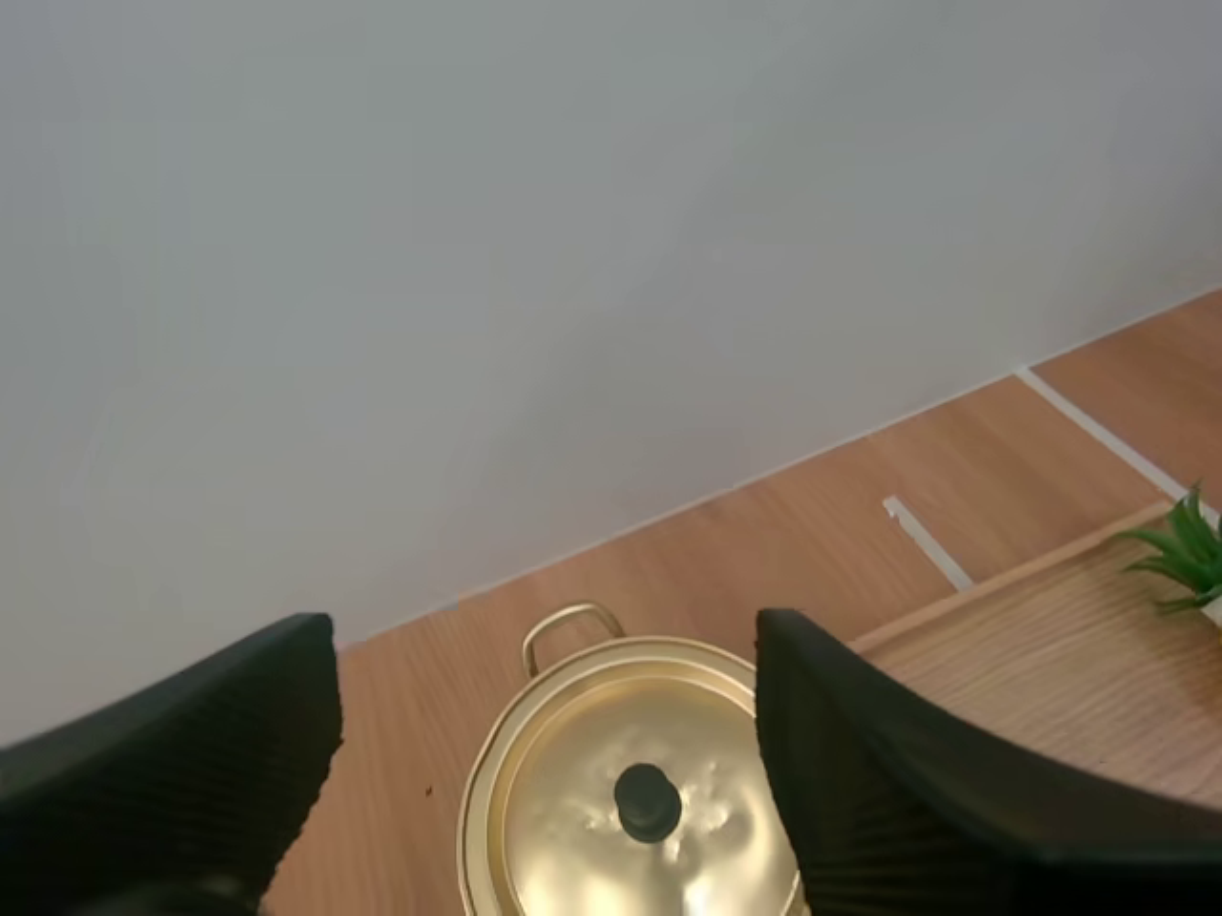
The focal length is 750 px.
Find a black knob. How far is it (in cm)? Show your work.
Position in the image: (646, 800)
Endpoints: (648, 764), (648, 842)
Size in the image = 842 - 764 = 78 px
Real size ≈ 3.3 cm
Depth = focal length · real size / size in the image = 750 · 3.3 / 78 = 31.7 cm
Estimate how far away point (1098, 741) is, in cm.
38.1
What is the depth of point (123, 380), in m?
0.304
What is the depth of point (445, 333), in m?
0.350
